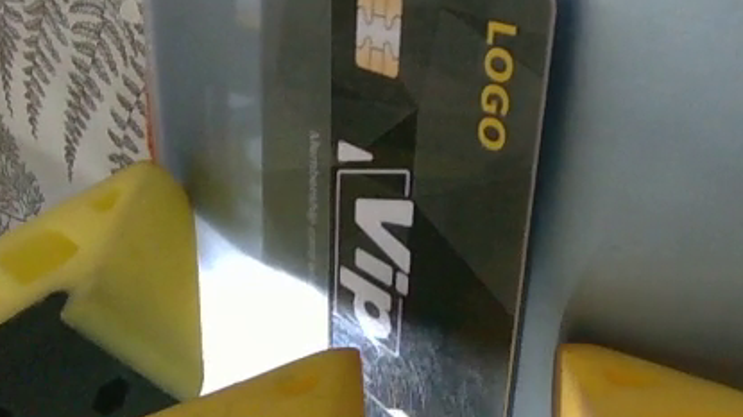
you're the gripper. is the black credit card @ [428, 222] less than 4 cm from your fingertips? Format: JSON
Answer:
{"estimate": true}
